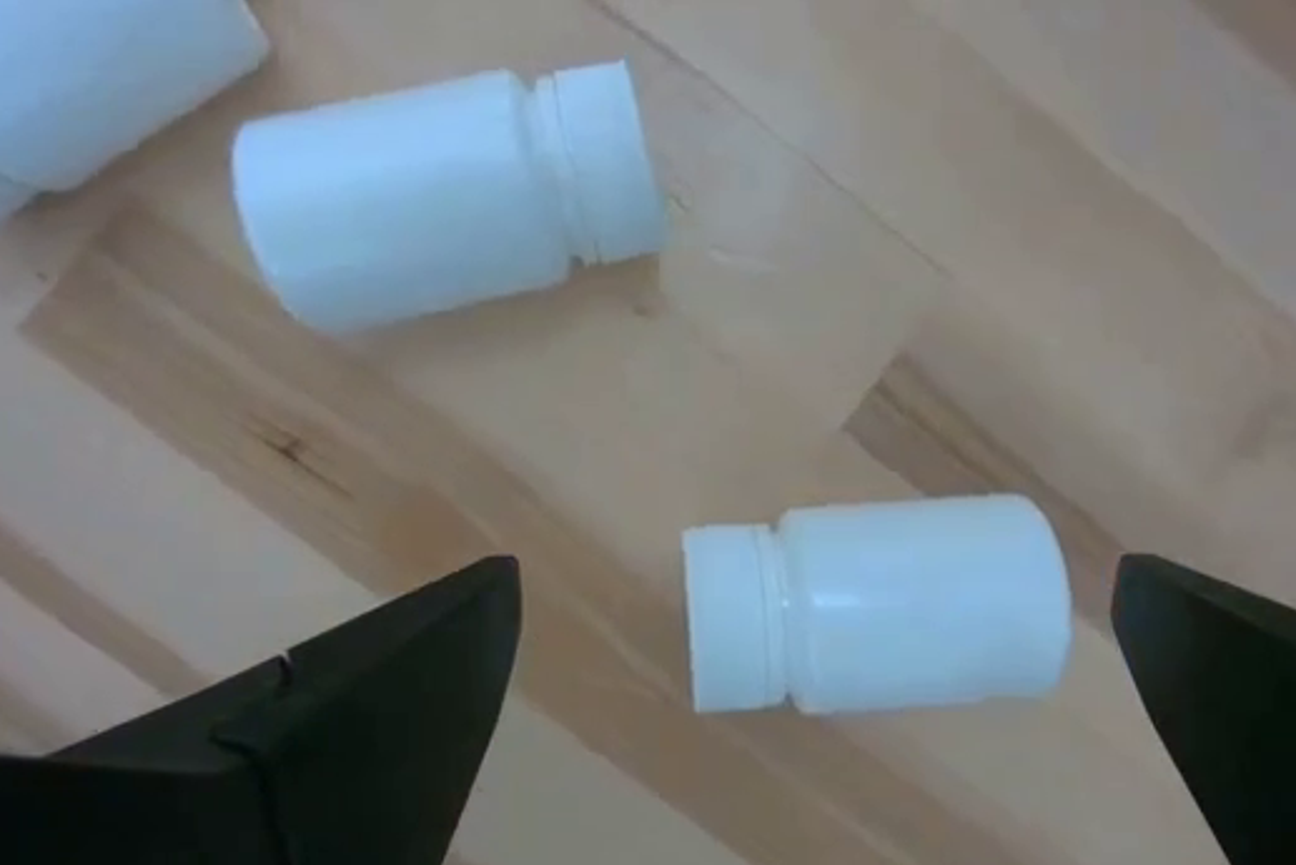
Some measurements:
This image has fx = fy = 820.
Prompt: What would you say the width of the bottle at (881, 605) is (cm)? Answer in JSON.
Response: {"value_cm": 3.8}

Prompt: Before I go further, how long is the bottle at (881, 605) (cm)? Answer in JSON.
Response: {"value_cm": 6.8}

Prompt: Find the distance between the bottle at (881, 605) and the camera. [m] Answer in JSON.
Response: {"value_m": 0.146}

